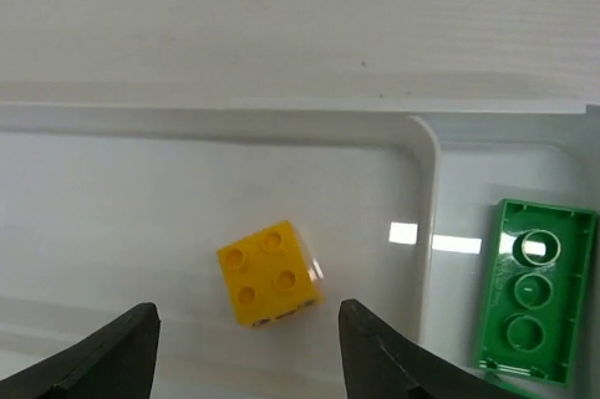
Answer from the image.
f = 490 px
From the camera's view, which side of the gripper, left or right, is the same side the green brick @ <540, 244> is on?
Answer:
right
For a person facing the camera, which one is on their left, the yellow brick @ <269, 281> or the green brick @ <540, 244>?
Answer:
the green brick
